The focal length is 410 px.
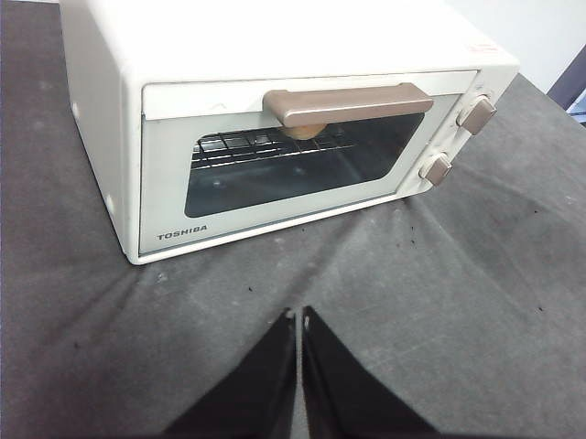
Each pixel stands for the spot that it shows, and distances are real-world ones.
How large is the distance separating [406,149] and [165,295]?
0.270m

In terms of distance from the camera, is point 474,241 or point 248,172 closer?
point 248,172

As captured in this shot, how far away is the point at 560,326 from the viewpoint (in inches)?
18.79

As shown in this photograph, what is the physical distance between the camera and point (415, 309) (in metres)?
0.429

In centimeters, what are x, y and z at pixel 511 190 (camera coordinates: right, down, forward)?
(32.2, -4.5, 63.6)

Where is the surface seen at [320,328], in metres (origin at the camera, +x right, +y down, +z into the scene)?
(0.005, 0.027, 0.102)

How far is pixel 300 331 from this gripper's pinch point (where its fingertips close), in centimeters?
3.2

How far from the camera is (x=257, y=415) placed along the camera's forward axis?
0.227 feet

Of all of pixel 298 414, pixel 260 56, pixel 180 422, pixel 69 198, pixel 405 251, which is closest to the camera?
pixel 180 422

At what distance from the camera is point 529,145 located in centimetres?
75.1

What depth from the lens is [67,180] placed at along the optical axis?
0.407 metres

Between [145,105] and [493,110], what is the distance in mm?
324

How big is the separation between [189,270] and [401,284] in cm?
22.0

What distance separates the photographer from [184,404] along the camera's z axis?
0.308 metres

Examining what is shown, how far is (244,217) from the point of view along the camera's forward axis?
1.213 feet

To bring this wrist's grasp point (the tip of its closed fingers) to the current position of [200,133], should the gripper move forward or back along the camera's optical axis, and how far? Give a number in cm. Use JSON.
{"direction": "forward", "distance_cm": 13.1}

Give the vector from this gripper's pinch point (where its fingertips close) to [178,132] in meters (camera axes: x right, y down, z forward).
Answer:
(-0.074, -0.080, 0.121)

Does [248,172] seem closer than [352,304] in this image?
No

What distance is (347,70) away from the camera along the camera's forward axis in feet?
0.924

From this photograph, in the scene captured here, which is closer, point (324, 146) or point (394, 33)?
point (394, 33)

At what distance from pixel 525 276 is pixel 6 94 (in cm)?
63.7

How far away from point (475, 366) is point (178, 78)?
37.0 centimetres

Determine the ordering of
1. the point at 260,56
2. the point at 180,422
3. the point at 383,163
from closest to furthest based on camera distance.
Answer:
the point at 180,422
the point at 260,56
the point at 383,163

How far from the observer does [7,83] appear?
468 mm

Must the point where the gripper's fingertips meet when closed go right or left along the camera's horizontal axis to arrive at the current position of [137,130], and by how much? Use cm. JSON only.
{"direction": "left", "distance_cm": 9.3}

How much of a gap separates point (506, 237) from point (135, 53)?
1.663ft

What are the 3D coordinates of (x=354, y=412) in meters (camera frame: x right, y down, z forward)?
(0.009, 0.032, 0.070)
